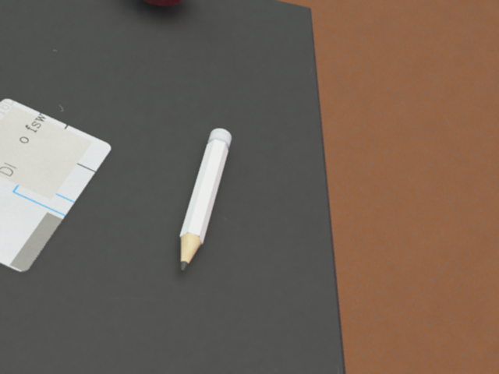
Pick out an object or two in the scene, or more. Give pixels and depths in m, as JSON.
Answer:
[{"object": "card", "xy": [39, 178], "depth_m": 0.466}]

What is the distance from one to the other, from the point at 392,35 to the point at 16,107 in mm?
1552

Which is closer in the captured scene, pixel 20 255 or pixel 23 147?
pixel 20 255

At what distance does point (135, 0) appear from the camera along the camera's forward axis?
22.52 inches

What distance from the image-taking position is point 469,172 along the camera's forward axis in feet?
5.81

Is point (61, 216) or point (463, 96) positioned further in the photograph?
point (463, 96)

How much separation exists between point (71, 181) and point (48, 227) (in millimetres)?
29

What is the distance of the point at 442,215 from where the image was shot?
1.68 metres

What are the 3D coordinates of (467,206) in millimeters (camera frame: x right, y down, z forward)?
(342, 30, 1713)

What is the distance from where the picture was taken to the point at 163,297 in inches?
17.38

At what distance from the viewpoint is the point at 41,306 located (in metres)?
0.42

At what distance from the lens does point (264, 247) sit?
476 millimetres

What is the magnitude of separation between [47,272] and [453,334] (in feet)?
3.79

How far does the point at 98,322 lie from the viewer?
424 millimetres

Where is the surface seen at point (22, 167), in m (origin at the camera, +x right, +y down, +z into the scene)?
(-0.097, -0.008, 0.467)

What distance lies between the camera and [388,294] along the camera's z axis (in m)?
1.53

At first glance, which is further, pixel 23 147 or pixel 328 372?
pixel 23 147

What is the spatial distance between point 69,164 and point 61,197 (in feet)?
0.07
